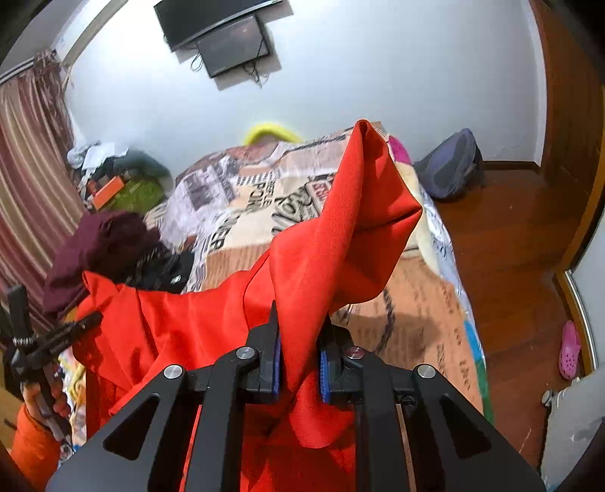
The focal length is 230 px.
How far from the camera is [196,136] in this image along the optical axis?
4.437 feet

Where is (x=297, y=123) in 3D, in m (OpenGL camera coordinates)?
(0.017, 0.769, -1.260)

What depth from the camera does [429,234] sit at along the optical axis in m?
0.459

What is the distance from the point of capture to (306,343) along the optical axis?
0.081 meters

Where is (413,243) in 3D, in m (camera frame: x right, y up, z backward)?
(0.228, 0.013, -0.407)

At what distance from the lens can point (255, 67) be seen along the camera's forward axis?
3.310 ft

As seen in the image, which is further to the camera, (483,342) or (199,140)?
(199,140)

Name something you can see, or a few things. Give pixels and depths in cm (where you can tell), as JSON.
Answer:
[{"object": "red garment", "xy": [333, 246], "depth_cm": 8.3}, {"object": "screen", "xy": [227, 38]}, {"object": "bed cover", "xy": [416, 303], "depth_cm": 24.9}, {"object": "grey bag", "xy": [450, 167], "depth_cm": 98.9}, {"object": "pink shoe", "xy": [569, 348]}]

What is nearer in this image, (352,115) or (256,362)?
(256,362)

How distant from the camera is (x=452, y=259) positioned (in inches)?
19.03

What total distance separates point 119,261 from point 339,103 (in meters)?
1.313

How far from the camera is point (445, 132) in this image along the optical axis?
111.5 centimetres

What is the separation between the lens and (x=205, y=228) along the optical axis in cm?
51.2

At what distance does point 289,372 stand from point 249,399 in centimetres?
2.0

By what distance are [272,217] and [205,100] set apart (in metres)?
1.229

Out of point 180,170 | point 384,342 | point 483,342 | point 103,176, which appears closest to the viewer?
point 384,342

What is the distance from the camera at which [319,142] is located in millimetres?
641

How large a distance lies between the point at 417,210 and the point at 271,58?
1.366 m
